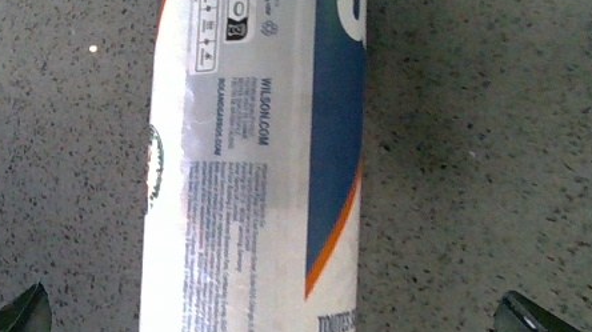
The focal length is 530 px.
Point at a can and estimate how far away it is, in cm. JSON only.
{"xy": [251, 236], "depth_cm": 15.3}
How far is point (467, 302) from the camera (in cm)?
19.4
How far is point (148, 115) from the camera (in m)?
0.252
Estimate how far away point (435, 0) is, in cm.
20.5
